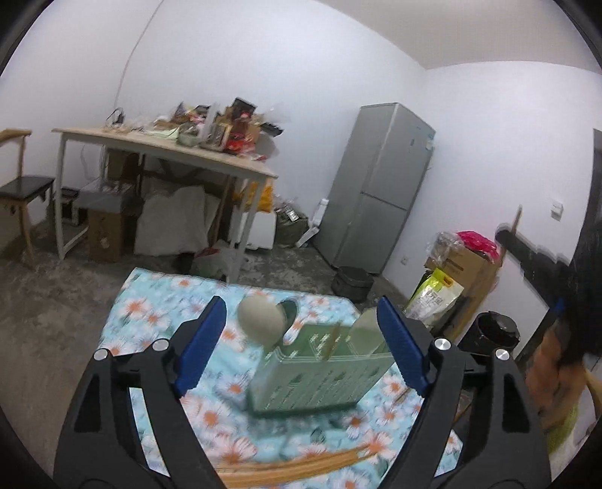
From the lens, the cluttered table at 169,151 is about 77cm away.
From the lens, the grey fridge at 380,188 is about 190cm away.
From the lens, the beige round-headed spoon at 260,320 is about 23cm away.
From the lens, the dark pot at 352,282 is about 158cm away.
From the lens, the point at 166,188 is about 130cm away.
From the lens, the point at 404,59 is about 203cm away.
